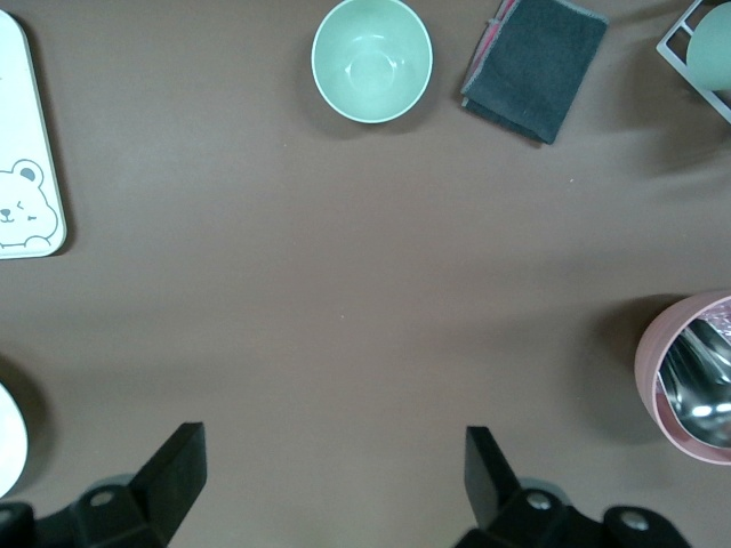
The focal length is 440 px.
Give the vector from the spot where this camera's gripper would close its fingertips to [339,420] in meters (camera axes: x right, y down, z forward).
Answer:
(-0.026, 0.128, 0.407)

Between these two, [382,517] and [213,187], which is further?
[382,517]

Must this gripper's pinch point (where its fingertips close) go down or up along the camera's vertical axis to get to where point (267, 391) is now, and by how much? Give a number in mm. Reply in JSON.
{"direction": "down", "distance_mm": 87}

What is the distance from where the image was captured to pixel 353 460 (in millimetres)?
582

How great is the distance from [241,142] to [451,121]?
240 millimetres

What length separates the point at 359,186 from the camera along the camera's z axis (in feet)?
1.686

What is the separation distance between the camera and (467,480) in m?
0.144

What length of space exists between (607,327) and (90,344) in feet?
2.120

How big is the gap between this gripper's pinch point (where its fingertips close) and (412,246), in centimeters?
38.2

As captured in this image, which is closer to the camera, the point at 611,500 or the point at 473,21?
the point at 473,21

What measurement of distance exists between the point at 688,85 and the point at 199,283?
61.0 cm

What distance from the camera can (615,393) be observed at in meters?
0.566

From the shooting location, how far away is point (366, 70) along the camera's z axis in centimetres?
48.0

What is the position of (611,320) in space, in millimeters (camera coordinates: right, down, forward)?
(303, 55, 547)

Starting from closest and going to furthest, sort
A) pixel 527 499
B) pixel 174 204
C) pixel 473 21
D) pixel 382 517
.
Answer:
pixel 527 499 → pixel 473 21 → pixel 174 204 → pixel 382 517

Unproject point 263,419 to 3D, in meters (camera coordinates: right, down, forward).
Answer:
(-0.136, 0.186, 0.570)

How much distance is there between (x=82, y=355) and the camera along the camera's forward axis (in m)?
0.552

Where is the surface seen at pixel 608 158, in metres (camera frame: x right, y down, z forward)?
(0.278, -0.137, 0.509)

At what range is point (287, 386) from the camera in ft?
1.842

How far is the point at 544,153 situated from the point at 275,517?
58.2 centimetres

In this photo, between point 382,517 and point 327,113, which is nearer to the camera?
point 327,113

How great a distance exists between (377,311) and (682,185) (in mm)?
390

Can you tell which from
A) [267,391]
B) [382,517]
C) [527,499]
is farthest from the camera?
[382,517]

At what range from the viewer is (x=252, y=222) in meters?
0.521

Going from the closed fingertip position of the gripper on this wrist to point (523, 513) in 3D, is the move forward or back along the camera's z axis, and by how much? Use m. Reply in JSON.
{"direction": "back", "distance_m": 0.064}

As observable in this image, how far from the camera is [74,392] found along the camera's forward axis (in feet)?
1.842

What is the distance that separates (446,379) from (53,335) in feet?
1.627
